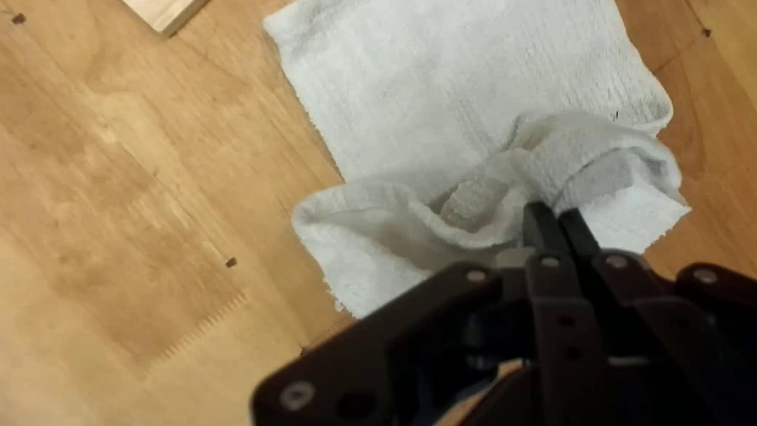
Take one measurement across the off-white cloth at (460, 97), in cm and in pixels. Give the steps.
Real size: about 19.4 cm
Opposite edges: (319, 130), (639, 56)
Size in the image = sqrt((639 - 319)^2 + (130 - 56)^2) = 328 px
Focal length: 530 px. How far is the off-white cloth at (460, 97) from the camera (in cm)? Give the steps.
Depth = focal length * real size / size in the image = 530 * 19.4 / 328 = 31.3 cm
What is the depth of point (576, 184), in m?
0.161
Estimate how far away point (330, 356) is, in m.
0.094
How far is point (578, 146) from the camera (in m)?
0.164
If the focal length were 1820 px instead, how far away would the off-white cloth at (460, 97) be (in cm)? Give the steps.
Depth = focal length * real size / size in the image = 1820 * 19.4 / 328 = 107.6 cm
